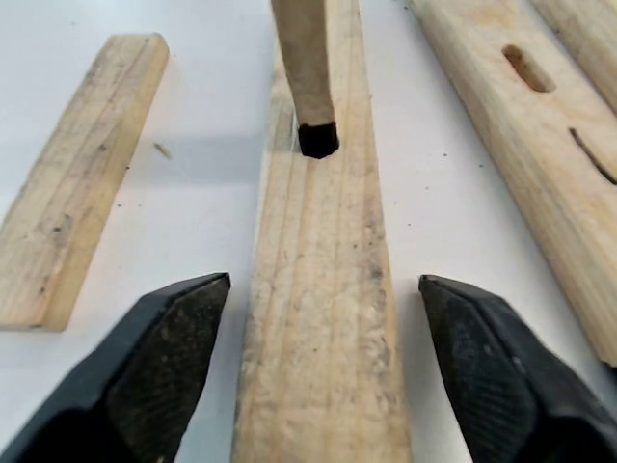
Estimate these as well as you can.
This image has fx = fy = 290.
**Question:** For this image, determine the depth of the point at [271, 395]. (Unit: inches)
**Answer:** 2.9 inches

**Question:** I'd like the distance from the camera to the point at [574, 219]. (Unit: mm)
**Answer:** 93 millimetres

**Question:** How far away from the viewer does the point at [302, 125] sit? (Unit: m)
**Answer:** 0.091 metres

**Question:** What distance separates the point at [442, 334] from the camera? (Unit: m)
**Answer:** 0.081 metres

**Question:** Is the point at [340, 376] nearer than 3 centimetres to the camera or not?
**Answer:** no

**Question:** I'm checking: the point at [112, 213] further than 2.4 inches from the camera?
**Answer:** yes

